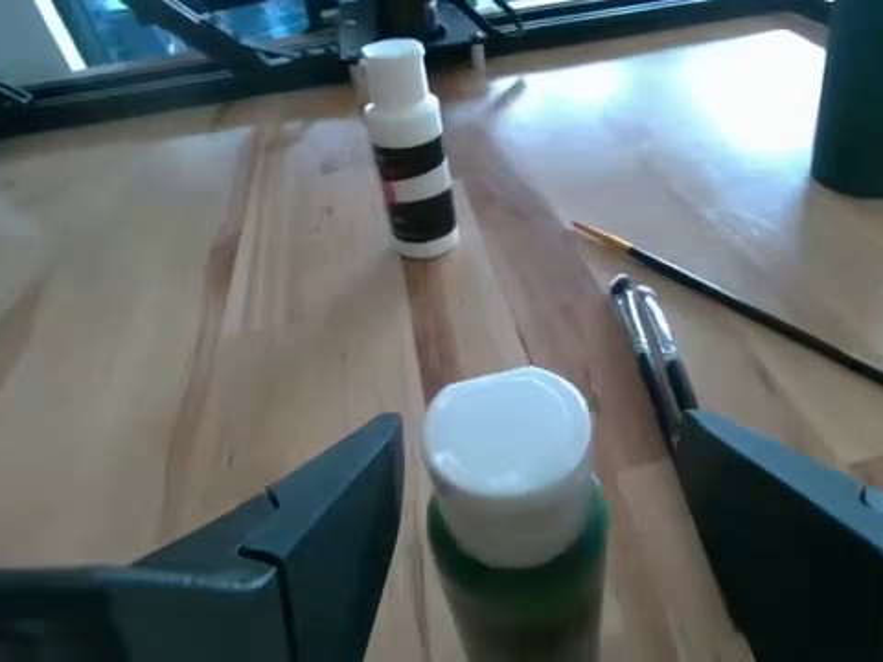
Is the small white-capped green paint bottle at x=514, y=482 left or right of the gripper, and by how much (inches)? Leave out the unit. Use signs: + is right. -0.3
